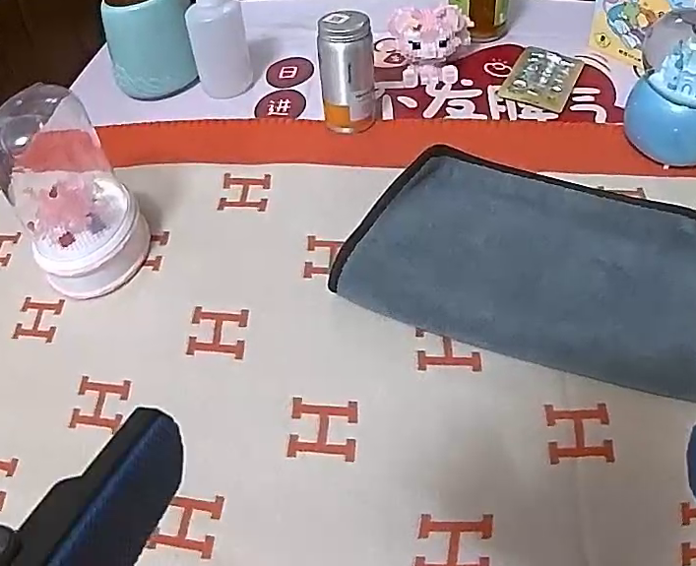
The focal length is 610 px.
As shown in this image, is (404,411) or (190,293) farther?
(190,293)

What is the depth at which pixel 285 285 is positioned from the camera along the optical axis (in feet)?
1.580

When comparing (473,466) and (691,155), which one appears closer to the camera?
(473,466)

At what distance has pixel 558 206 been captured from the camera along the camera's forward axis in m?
0.494

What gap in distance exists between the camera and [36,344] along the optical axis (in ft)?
1.532

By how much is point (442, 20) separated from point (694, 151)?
0.291 metres

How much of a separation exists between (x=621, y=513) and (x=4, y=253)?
579 mm

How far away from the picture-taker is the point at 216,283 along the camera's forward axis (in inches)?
19.30

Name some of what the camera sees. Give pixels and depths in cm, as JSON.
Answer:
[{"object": "worktop", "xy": [333, 561], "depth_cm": 34.9}]

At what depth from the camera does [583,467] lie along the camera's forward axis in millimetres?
367

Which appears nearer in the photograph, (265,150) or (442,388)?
(442,388)

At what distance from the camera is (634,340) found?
407mm

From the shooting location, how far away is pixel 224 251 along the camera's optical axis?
0.508 meters

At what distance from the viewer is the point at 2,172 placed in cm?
39.3

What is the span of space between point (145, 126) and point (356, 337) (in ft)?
1.194

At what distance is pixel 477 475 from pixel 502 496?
0.021 m

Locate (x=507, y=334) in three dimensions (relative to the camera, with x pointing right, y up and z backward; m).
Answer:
(0.114, -0.037, -0.424)

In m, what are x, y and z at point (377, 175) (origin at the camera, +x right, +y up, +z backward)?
(0.026, 0.098, -0.548)
